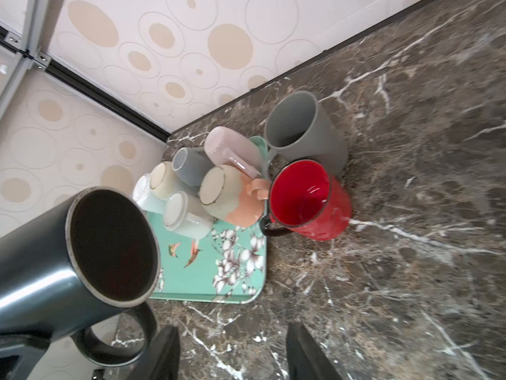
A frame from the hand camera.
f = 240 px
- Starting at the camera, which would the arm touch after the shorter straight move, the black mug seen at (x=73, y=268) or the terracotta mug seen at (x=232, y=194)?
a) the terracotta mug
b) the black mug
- b
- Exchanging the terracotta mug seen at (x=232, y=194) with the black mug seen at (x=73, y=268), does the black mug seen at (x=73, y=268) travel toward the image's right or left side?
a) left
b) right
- b
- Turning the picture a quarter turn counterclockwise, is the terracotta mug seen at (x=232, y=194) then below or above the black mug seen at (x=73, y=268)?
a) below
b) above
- b
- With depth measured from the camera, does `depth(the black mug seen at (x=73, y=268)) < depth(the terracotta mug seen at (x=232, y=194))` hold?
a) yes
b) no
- a
